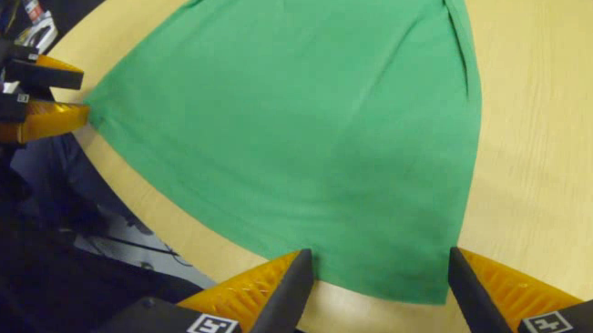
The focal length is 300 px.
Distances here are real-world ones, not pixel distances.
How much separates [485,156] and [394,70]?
108mm

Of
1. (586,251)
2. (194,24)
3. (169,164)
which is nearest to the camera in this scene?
(586,251)

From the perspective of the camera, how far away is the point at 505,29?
8.51 inches

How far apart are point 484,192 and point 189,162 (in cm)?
21.5

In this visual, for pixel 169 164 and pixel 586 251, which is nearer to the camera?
pixel 586 251

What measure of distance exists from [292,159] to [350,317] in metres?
0.12

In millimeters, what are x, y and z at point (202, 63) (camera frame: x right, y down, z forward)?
(-100, -111, 266)

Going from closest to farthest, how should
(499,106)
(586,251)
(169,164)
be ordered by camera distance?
(586,251) < (499,106) < (169,164)

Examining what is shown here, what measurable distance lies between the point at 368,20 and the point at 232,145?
0.621 ft

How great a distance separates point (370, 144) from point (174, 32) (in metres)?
0.29

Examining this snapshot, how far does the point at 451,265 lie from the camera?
0.14 m

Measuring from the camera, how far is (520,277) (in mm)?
91

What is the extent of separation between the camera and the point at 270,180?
19.9 cm

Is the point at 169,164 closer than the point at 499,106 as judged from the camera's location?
No

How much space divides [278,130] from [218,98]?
0.233 ft

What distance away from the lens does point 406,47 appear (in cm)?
22.6

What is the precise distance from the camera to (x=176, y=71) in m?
0.27

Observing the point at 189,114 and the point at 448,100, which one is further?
the point at 189,114

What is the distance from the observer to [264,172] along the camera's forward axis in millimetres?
203

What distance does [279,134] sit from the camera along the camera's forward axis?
213 millimetres

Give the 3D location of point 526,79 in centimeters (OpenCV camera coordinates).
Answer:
(20.1, -8.4, 18.7)

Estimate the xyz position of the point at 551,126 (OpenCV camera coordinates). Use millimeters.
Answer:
(201, -30, 165)

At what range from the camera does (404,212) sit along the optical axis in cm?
17.0
